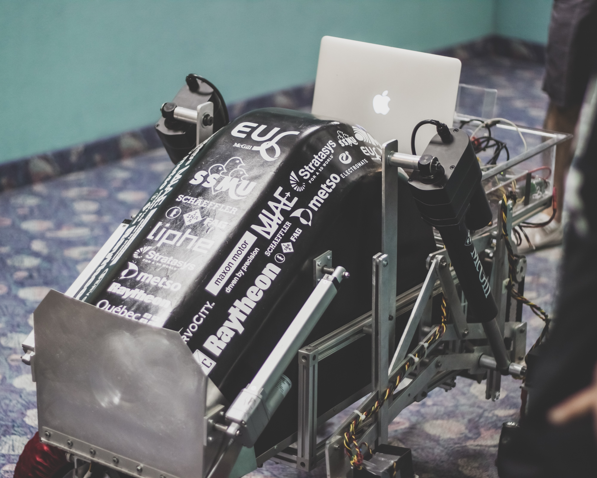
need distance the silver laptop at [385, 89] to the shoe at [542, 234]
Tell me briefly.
About 4.6 ft, straight-line.
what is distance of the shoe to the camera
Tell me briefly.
I'd say 13.2 ft.
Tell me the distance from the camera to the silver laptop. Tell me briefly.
About 9.2 ft from the camera.
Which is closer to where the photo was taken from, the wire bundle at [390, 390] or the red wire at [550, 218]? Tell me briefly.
The wire bundle sits closer.
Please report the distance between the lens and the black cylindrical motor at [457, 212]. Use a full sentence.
The camera is 8.0 ft from the black cylindrical motor at [457, 212].
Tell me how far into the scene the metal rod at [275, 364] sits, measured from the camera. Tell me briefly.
It's roughly 7.4 ft from the lens.
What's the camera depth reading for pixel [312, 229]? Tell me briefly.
Roughly 7.9 ft from the viewpoint.
